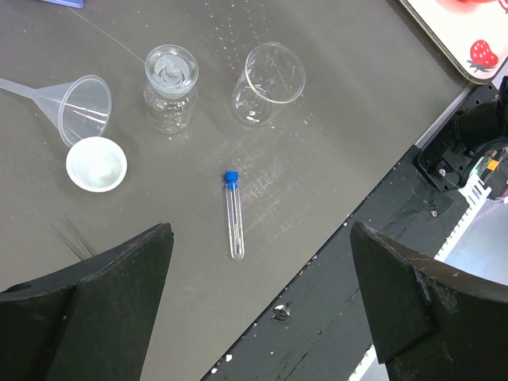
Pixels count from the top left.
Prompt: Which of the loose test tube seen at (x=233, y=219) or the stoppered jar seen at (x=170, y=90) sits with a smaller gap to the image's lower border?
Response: The loose test tube.

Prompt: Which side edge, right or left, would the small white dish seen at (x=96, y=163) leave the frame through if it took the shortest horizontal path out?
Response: Left.

